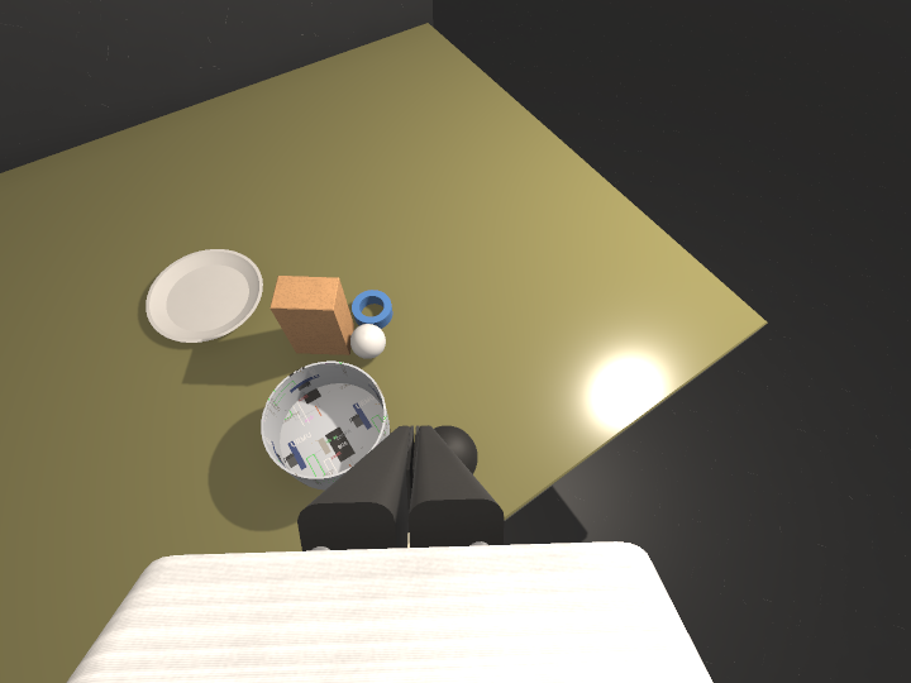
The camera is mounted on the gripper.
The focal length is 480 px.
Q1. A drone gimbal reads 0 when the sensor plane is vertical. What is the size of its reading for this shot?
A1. Roughly 62 degrees

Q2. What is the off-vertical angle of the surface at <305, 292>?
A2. Roughly 90 degrees

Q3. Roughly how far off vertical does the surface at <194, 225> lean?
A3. Roughly 90 degrees

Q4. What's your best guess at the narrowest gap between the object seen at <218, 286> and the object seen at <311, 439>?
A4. Roughly 13 centimetres

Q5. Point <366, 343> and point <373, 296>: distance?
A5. Roughly 8 centimetres

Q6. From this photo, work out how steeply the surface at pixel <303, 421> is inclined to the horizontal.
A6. Roughly 0 degrees

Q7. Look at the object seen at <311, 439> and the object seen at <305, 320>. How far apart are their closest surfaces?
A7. Roughly 4 centimetres

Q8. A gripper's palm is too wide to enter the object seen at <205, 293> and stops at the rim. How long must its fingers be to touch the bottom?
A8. Roughly 1 centimetre

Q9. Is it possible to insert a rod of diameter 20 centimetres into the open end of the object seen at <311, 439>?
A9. Nope

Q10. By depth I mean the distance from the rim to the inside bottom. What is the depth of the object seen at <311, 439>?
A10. Roughly 5 centimetres

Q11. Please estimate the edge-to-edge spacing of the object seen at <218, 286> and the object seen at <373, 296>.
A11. Roughly 12 centimetres

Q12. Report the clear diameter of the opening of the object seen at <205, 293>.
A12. Roughly 14 centimetres

